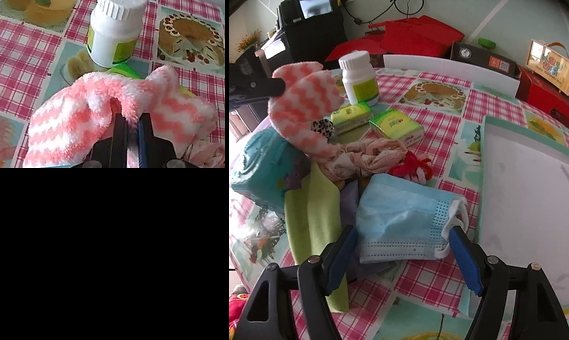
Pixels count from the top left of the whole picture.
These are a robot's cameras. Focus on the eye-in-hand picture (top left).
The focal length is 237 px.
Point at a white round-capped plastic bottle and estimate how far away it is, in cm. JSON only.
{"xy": [116, 26], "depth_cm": 23.5}
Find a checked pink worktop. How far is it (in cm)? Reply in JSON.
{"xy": [6, 61], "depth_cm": 25.7}
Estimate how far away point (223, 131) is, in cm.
26.5
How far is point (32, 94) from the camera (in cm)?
24.4
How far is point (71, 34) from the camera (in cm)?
31.1
